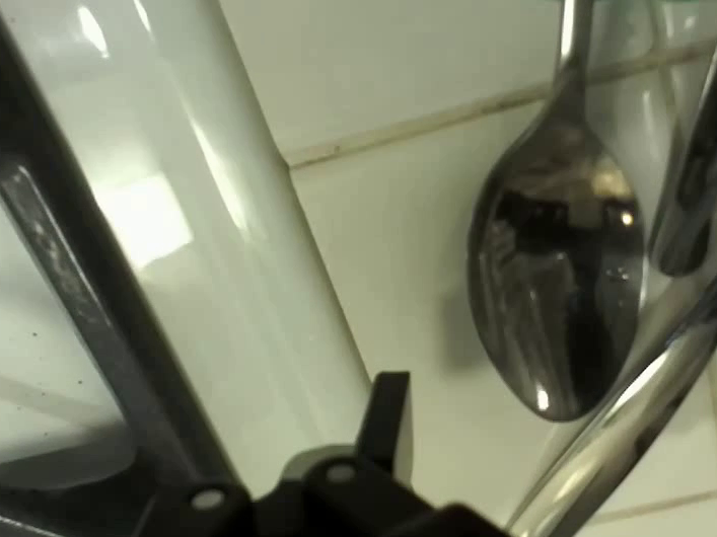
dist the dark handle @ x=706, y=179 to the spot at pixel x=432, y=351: 3 in.
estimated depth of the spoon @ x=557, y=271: 5 in.
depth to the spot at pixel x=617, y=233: 5 in.
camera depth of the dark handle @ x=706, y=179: 6 in.
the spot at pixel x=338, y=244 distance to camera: 7 in.
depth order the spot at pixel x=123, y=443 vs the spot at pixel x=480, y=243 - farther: The spot at pixel x=123, y=443.
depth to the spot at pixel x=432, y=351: 7 in.
